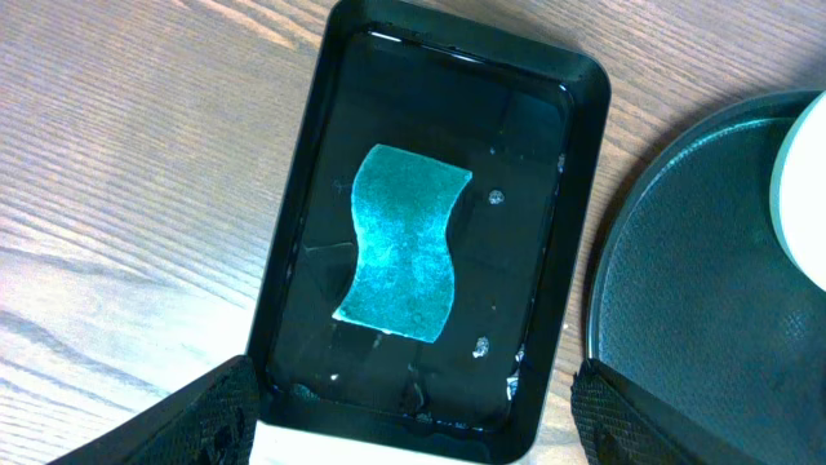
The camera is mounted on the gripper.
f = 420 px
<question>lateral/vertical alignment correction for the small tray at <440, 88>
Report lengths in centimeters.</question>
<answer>That's 1.8 cm to the right and 3.4 cm up.</answer>
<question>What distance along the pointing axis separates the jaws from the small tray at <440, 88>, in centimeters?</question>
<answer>24.0 cm more.</answer>
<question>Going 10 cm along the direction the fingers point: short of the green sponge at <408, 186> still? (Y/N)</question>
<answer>Y.</answer>
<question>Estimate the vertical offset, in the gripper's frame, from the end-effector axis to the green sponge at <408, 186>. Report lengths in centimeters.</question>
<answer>The up/down offset of the green sponge at <408, 186> from the tool axis, in the gripper's frame, is 2.7 cm down.</answer>
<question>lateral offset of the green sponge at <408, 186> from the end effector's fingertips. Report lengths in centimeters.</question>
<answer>That's 0.4 cm to the left.</answer>
